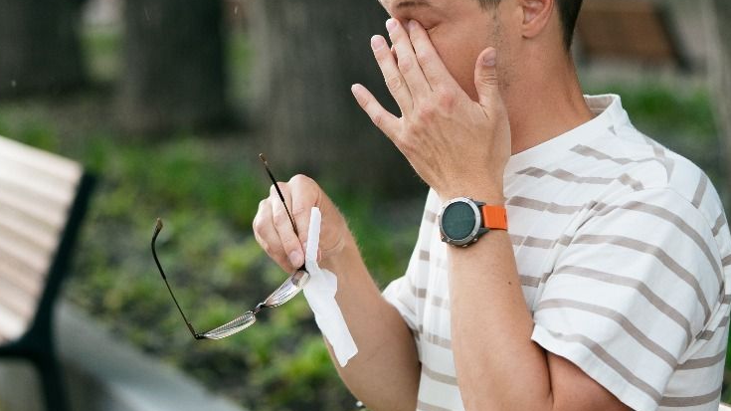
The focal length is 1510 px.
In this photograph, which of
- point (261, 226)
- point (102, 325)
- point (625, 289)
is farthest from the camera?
point (102, 325)

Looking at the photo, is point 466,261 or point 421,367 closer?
point 466,261

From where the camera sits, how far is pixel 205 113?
37.4 ft

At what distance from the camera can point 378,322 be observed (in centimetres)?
246

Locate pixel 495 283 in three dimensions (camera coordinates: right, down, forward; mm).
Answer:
(174, 103, 2015)

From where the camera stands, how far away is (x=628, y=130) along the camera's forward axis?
7.37 feet

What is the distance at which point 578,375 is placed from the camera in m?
1.96

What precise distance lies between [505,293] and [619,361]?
175 millimetres

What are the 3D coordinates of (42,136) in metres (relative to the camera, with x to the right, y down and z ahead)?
(-2.22, -0.47, 10.37)

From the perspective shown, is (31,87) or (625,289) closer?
(625,289)

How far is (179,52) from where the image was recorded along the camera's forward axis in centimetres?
1133

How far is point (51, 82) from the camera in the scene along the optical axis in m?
14.2

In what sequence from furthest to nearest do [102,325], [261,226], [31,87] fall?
[31,87] → [102,325] → [261,226]

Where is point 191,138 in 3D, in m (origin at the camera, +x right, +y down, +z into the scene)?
(-1.27, -0.49, 11.04)

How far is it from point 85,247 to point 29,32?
709 centimetres

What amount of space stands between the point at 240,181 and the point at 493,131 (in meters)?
6.40

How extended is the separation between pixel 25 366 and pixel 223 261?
4.59 ft

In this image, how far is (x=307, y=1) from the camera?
8.47 m

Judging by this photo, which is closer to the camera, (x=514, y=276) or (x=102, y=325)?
(x=514, y=276)

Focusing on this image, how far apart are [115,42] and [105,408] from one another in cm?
1784

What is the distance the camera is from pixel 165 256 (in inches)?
282

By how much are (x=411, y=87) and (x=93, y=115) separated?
436 inches

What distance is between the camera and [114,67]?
17669 mm
